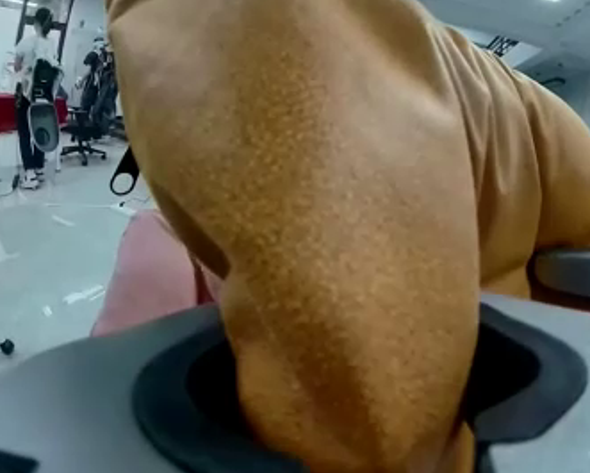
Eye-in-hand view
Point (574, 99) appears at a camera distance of 2.55 m.
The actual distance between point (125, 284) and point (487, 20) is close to 4.07 m.
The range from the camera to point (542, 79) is 2.98 m.
